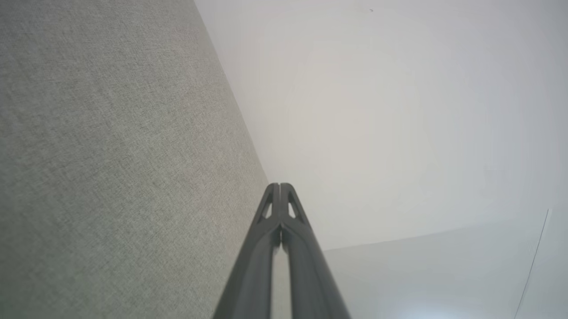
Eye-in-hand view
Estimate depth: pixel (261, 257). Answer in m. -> 0.067 metres
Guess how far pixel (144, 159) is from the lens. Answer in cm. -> 18.9 centimetres
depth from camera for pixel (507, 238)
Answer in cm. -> 71.7 centimetres
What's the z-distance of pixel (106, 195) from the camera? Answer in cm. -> 15.2 centimetres
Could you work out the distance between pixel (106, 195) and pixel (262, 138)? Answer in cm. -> 55.2 centimetres
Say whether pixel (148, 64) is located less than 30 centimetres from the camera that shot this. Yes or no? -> yes
